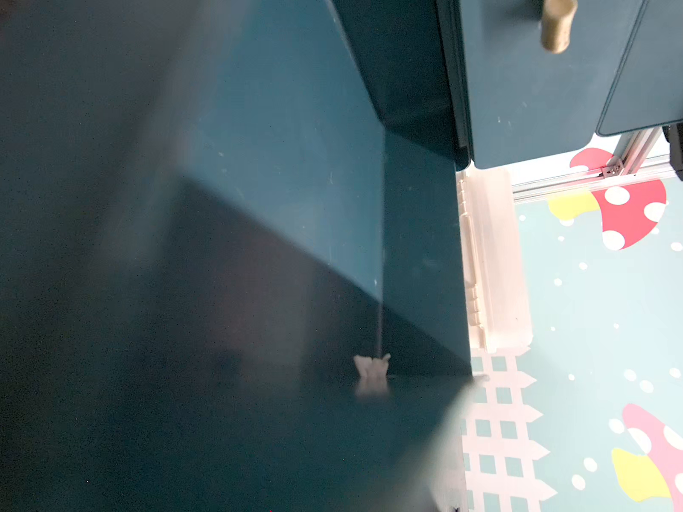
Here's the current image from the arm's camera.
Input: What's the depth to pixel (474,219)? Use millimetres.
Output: Looks like 411 millimetres.
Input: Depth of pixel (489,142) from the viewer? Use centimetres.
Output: Approximately 17.2 centimetres.
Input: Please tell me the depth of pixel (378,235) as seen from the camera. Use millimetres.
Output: 201 millimetres, roughly.
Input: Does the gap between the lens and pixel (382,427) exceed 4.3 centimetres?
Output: Yes
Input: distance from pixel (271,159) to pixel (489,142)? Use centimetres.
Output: Somewhere around 14.4 centimetres.
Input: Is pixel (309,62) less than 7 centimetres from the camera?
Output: No
